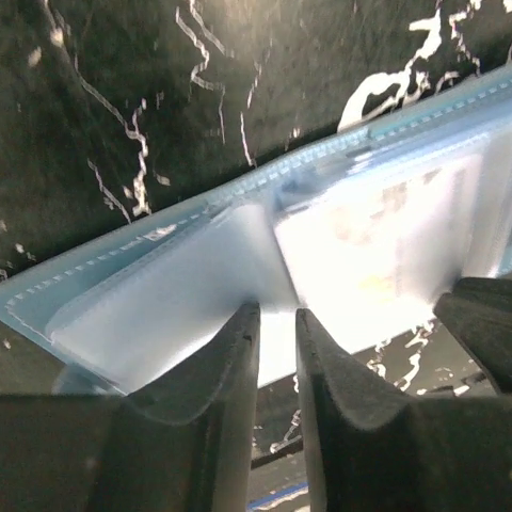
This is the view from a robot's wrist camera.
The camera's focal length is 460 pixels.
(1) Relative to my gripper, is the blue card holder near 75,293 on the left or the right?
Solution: left
